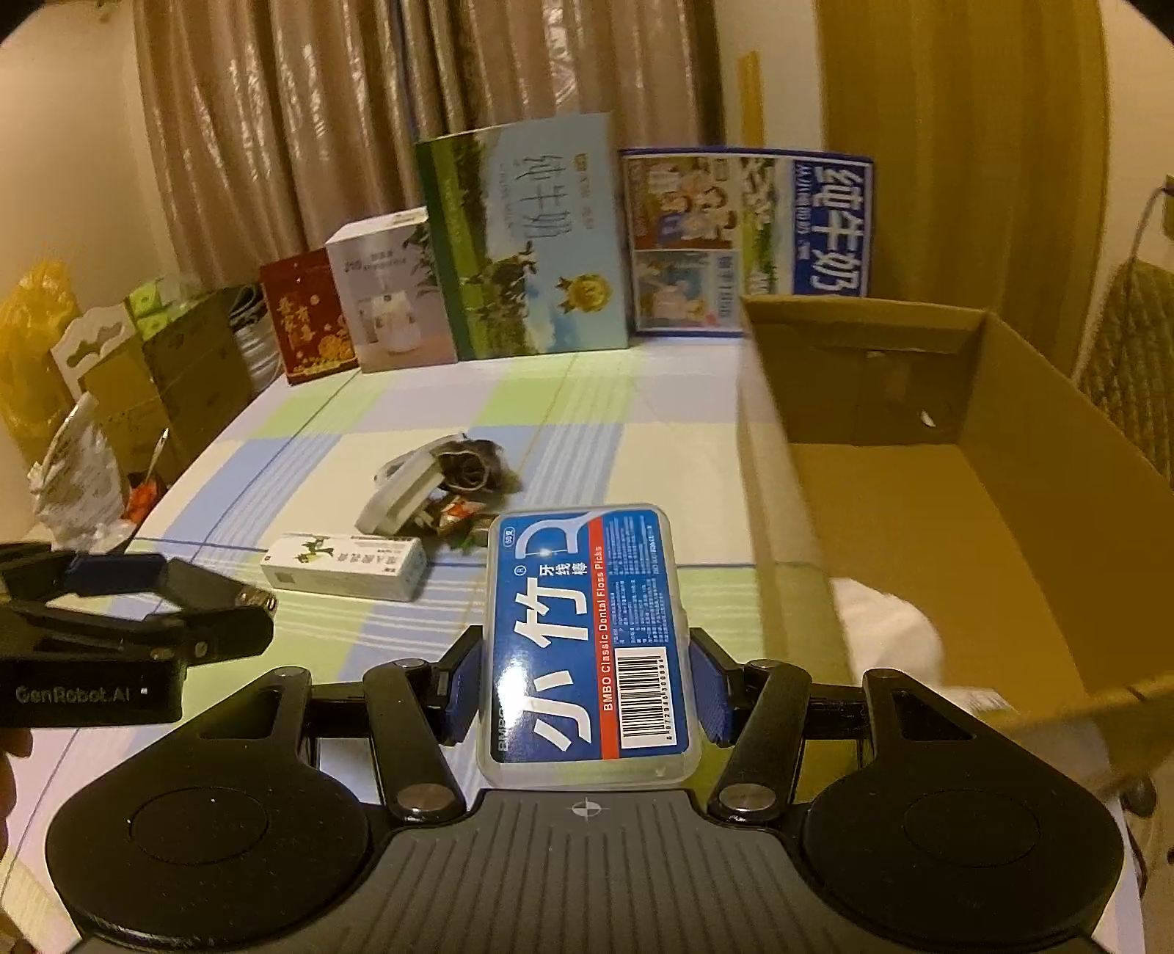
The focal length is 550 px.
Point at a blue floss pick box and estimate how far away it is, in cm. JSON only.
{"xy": [588, 639], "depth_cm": 12.5}
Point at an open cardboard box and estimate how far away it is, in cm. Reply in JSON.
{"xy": [954, 514], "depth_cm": 34.5}
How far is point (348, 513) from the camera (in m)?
0.431
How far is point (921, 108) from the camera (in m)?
0.452
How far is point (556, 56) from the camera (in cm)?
103.0
